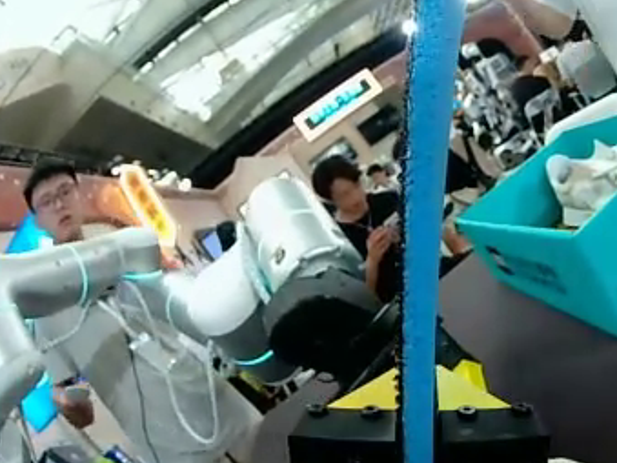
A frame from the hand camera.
Taking the point at (432, 139) as the reference, the point at (481, 26) is farther away by 5.1 m.
Seen from the camera, the point at (186, 108) lies at a depth of 6.5 m.
Comparing the point at (281, 4) and the point at (579, 81), the more distant object is the point at (281, 4).
In this image, the depth of the point at (310, 15) is roughly 6.2 m.
